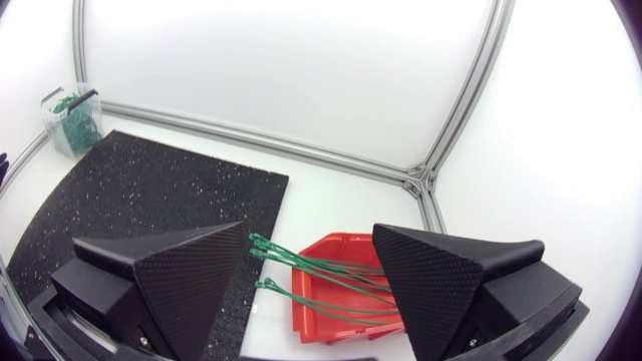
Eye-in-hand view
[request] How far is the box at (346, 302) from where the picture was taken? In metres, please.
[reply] Approx. 0.342 m
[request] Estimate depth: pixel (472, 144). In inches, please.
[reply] Approx. 17.2 in
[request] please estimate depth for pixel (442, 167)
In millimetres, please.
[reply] Approx. 555 mm
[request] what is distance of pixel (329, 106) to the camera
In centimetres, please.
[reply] Approx. 55.7 cm
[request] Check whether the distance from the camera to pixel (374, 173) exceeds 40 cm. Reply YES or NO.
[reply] YES
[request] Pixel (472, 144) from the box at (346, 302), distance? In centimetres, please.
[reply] Approx. 43.8 cm
